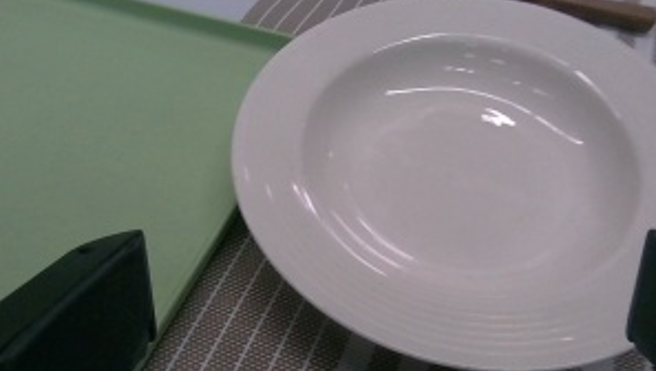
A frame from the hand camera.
Input: If you measured from the camera, how much farther would the spot at pixel (416, 272) be than the spot at pixel (102, 277)?
Output: 13.0 cm
Input: What's the distance from my viewpoint to the plate at (478, 173)?
Output: 23.6 cm
Input: What distance separates the spot at pixel (65, 153) from the camera?
Output: 26.5 cm
Input: How far from the plate at (478, 173) is the spot at pixel (440, 191)?
Output: 2.3 cm
Input: Estimate how far from the lens the spot at pixel (562, 294) is.
Output: 17.8 cm
